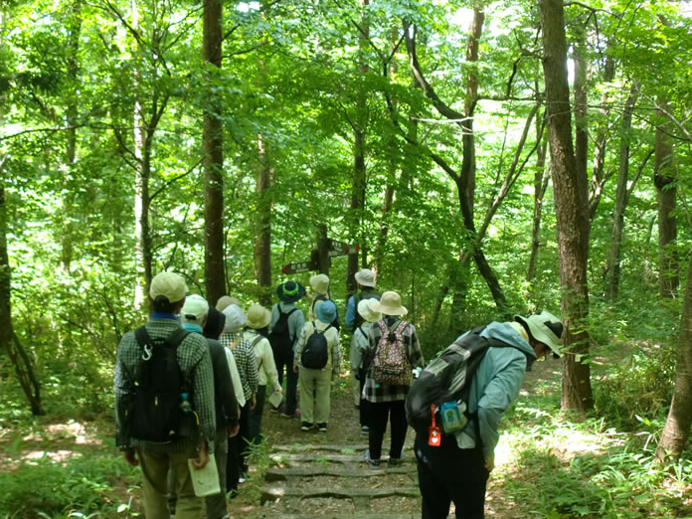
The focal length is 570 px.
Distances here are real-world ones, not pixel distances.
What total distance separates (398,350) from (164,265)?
5.06m

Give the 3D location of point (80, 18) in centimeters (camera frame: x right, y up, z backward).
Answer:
(-439, 398, -955)

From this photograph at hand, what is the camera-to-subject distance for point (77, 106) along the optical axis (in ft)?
22.3

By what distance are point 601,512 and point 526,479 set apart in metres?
1.19

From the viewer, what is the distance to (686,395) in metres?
4.62

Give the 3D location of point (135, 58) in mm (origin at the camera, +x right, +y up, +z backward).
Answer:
(-2427, 2324, -6664)

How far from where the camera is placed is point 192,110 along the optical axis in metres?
7.68

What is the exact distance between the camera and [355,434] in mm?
8192

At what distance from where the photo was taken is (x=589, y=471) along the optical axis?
195 inches

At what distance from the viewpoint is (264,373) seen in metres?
6.11

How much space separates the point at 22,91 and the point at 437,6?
7977mm

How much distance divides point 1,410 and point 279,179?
5.79 meters

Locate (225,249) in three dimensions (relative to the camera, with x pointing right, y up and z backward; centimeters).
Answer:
(-204, 17, -969)

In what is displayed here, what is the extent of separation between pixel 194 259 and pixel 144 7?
426cm

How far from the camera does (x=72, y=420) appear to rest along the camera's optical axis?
6.91 meters

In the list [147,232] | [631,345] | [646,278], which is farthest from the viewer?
[646,278]

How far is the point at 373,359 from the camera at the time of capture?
5853mm

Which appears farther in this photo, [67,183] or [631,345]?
[67,183]

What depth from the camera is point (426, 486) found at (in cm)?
340

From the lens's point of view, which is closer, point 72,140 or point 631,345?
point 631,345

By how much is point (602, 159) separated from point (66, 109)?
12502mm

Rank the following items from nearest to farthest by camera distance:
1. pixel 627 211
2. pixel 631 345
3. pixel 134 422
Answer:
pixel 134 422 → pixel 631 345 → pixel 627 211
